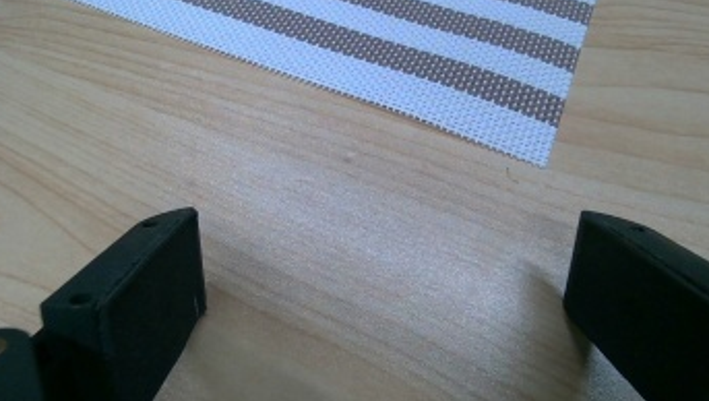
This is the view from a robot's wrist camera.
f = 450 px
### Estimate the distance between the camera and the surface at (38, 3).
approx. 0.149m

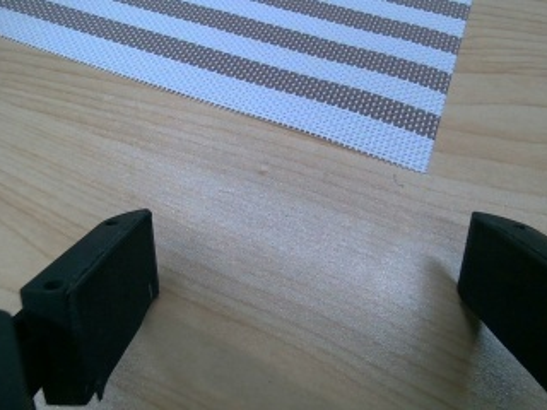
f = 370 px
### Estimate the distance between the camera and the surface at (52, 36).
approx. 0.151m

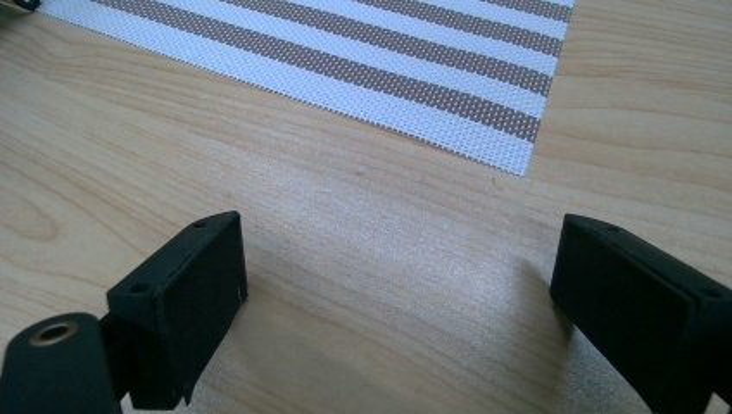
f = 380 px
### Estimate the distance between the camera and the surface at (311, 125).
approx. 0.129m

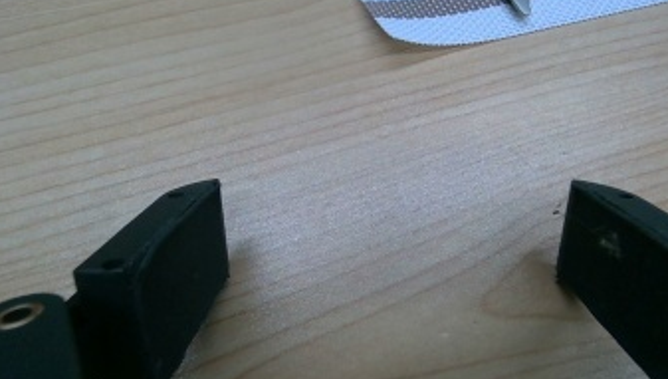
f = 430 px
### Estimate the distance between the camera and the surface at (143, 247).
approx. 0.068m

